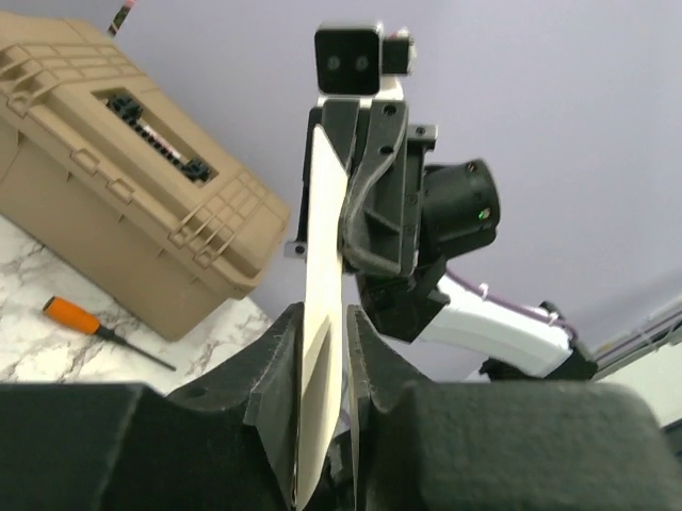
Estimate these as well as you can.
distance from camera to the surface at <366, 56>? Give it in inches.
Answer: approx. 10.3 in
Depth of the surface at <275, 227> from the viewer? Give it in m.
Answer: approx. 0.641 m
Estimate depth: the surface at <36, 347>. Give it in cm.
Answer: approx. 48.8 cm
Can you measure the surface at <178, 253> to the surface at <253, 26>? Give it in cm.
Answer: approx. 43.0 cm
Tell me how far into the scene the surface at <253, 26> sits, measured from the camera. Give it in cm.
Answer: approx. 70.0 cm
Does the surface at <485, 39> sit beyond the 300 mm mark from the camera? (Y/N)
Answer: Y
